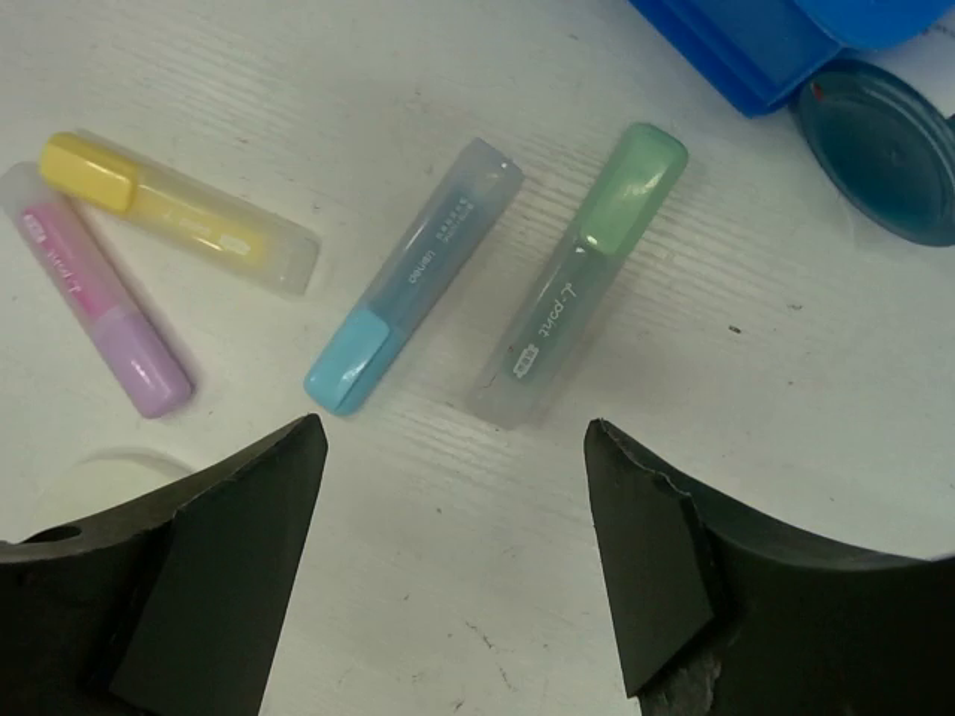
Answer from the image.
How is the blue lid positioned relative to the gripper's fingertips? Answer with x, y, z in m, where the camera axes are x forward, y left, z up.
(0.011, -0.119, 0.077)
